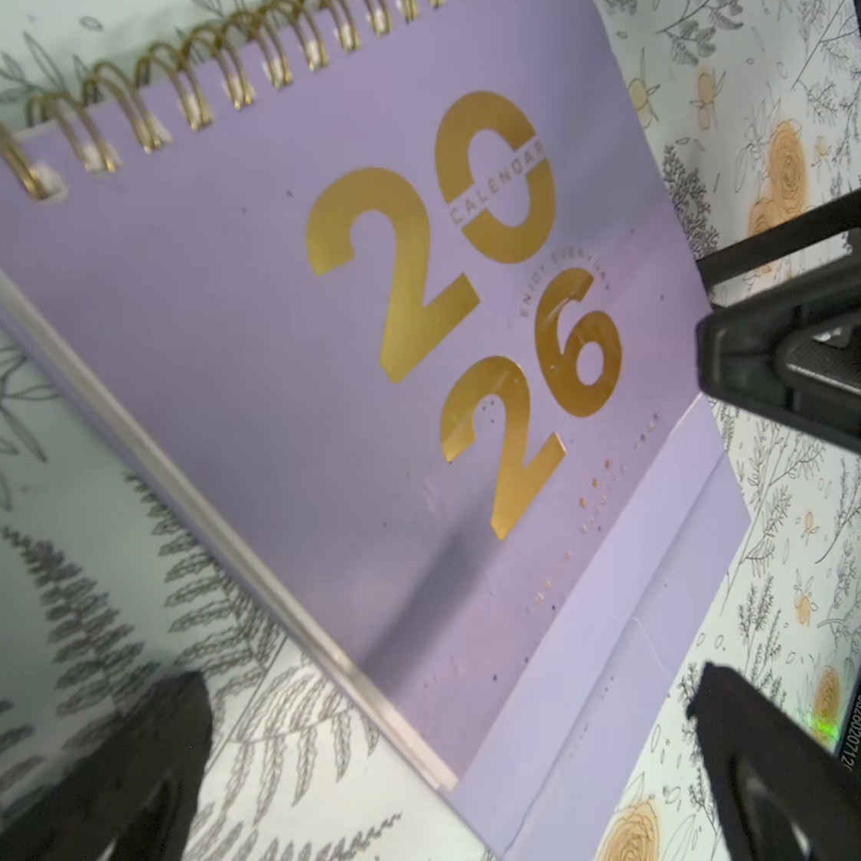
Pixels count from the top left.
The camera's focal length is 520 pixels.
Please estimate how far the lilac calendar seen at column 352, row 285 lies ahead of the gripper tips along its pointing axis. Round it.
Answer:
Roughly 4 centimeters ahead of the tips.
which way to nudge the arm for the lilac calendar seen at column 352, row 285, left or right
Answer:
Left, no doubt.
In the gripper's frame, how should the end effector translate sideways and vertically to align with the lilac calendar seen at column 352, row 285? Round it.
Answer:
Move the gripper 2 centimeters to the left and 6 centimeters up.
